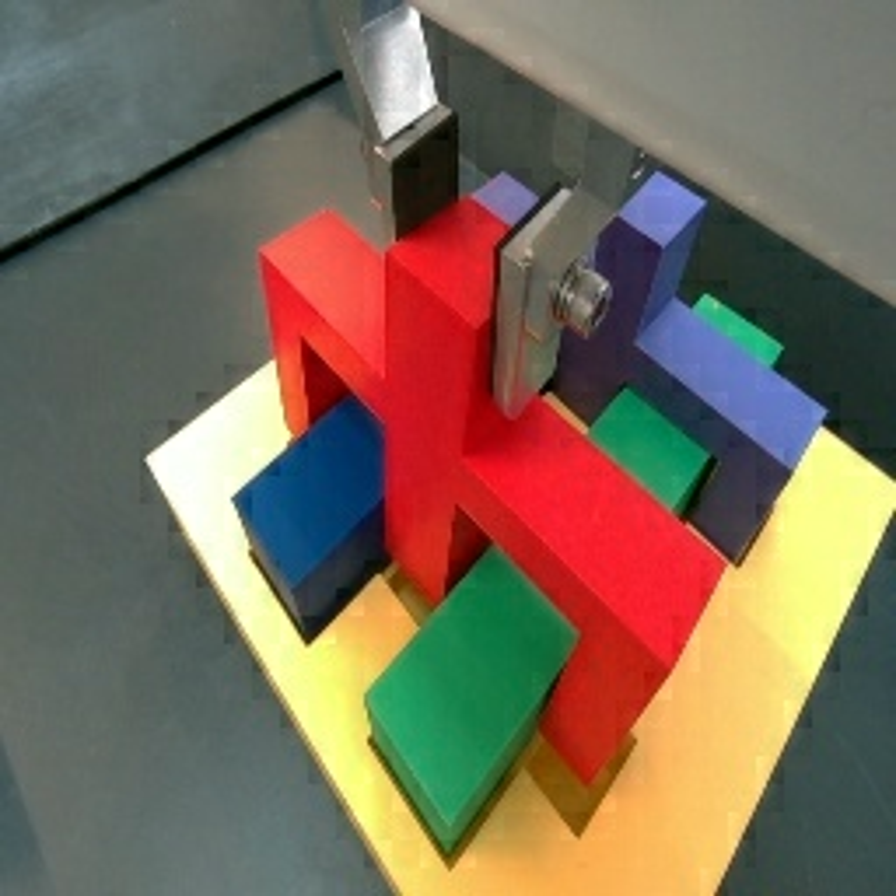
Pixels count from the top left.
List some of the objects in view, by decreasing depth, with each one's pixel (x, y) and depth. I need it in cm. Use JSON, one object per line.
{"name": "purple block", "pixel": [505, 197], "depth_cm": 24.1}
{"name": "green block", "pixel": [715, 313], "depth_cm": 23.8}
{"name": "green block", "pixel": [649, 446], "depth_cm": 20.4}
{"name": "purple block", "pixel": [701, 376], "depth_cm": 19.9}
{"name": "blue block", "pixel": [757, 428], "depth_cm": 18.8}
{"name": "purple block", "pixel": [642, 253], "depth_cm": 18.8}
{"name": "blue block", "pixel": [313, 519], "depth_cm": 18.5}
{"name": "yellow wooden board", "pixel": [677, 813], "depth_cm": 17.2}
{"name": "green block", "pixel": [463, 698], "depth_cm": 16.0}

